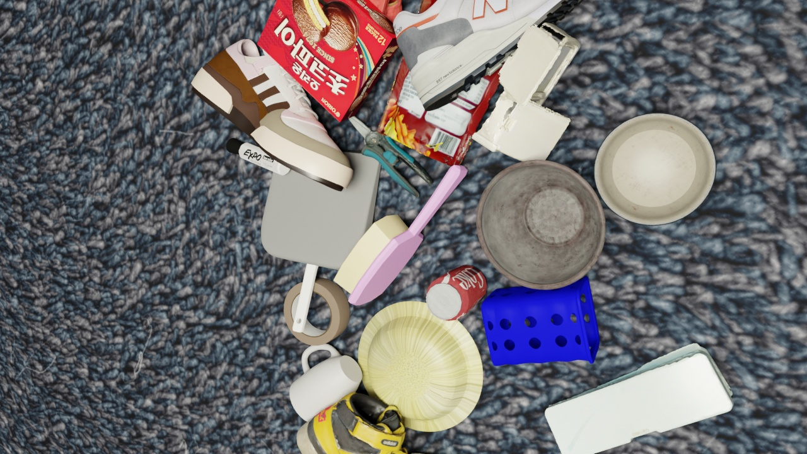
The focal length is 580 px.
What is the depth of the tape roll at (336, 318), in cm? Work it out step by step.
Edges: (319, 277), (319, 345)
Actual span across the line of sight ≈ 9.7 cm
Apparent span = 345 − 277 = 68 px
Distance = focal length × actual span / apparent span = 580 × 9.7 / 68 = 82.7 cm
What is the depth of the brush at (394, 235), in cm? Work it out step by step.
Edges: (461, 165), (350, 304)
Actual span across the line of sight ≈ 22.5 cm
Apparent span = √((461 − 350)² + (304 − 165)²) = 178 px
Distance = focal length × actual span / apparent span = 580 × 22.5 / 178 = 73.3 cm
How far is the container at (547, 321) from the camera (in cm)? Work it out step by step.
Edges: (483, 320), (597, 321)
Actual span across the line of sight ≈ 13.4 cm
Apparent span = √((597 − 483)² + (321 − 320)²) = 114 px
Distance = focal length × actual span / apparent span = 580 × 13.4 / 114 = 68.2 cm
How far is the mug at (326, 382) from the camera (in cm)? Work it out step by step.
Edges: (290, 400), (355, 360)
Actual span across the line of sight ≈ 11.0 cm
Apparent span = √((355 − 290)² + (400 − 360)²) = 76 px
Distance = focal length × actual span / apparent span = 580 × 11.0 / 76 = 83.9 cm
